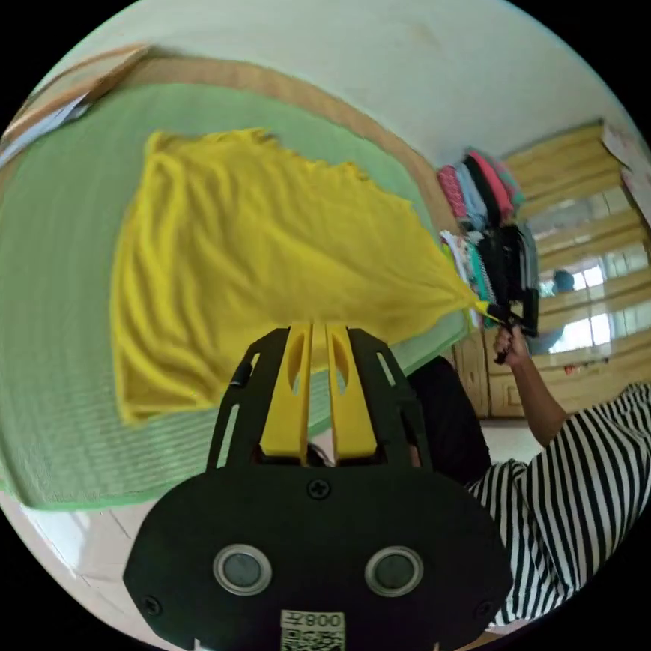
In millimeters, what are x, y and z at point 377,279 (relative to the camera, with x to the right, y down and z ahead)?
(115, -101, 456)

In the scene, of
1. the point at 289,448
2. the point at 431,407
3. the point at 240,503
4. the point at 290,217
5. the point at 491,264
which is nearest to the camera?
the point at 240,503

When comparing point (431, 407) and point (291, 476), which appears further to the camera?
point (431, 407)

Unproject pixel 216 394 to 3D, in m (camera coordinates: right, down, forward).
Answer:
(-0.132, 0.083, 0.228)

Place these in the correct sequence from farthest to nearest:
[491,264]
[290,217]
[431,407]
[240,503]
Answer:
[491,264] > [431,407] > [290,217] > [240,503]

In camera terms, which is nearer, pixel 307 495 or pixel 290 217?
pixel 307 495

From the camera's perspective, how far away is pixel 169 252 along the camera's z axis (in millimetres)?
224

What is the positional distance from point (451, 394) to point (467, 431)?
0.119 m

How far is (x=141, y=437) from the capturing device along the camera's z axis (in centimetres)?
19.1

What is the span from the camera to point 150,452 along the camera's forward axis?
19.1cm

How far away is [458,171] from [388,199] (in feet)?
3.033

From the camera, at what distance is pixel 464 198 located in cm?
97.2

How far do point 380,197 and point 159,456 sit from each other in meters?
0.770

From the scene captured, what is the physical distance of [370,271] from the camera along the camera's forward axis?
0.449 meters

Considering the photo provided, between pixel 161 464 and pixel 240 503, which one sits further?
pixel 161 464

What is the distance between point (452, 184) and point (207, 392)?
1.519 m

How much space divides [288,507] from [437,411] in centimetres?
58.6

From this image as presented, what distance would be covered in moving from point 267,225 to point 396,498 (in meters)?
0.369

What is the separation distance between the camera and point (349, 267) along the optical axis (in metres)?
0.416

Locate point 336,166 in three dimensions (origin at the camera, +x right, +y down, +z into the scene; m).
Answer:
(0.035, -0.438, 0.490)

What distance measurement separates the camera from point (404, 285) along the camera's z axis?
50.3 cm

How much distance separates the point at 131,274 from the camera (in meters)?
0.195

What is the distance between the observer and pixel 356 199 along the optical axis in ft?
1.598
